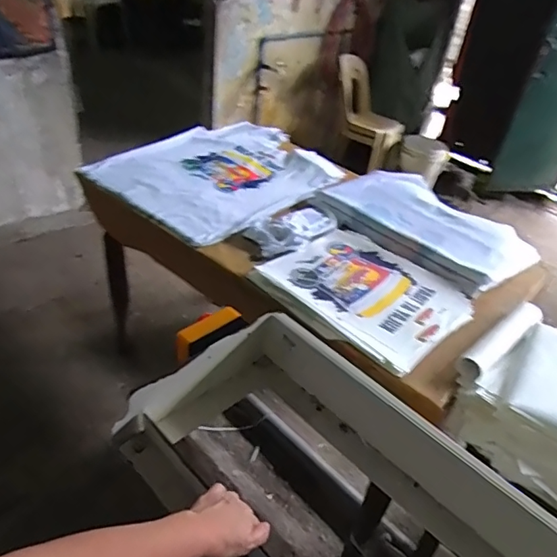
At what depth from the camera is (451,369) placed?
999 mm

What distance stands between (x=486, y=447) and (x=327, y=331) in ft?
1.158

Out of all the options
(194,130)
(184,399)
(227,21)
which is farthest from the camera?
(227,21)

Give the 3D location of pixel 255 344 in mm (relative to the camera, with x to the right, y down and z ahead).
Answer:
(-38, 109, 829)

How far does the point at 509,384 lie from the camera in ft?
3.088

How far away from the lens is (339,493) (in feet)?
5.093

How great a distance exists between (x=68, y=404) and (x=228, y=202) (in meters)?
0.873

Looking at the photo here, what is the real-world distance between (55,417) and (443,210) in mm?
1392

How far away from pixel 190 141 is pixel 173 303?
0.730 meters

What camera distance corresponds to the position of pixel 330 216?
141.8 cm

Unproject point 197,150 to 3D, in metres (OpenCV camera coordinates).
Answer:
(-0.272, -0.427, 1.685)

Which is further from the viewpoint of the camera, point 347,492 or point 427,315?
point 347,492

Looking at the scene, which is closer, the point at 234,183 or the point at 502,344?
the point at 502,344

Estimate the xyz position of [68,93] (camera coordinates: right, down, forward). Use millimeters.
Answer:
(-966, -848, 2306)

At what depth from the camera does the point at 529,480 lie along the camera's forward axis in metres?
0.841

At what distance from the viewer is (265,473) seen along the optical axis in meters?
1.642

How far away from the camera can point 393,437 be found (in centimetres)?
88.0

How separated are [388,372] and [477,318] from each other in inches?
12.34

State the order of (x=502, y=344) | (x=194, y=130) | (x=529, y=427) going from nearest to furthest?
(x=529, y=427) < (x=502, y=344) < (x=194, y=130)

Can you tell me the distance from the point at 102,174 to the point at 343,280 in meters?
0.805

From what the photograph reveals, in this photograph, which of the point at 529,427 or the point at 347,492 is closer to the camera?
the point at 529,427

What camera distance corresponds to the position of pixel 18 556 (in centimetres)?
32.7

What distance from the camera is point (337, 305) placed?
1.113 m
